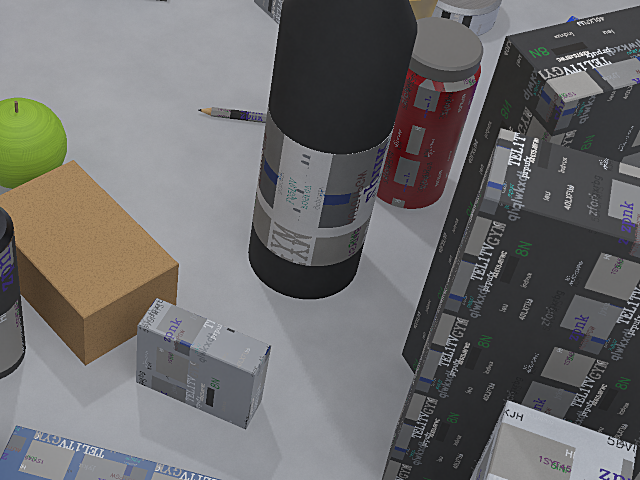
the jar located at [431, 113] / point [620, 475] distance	0.364 m
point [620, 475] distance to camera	0.555 m
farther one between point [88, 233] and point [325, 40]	point [88, 233]
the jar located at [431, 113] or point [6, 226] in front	point [6, 226]
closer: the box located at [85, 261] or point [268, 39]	the box located at [85, 261]
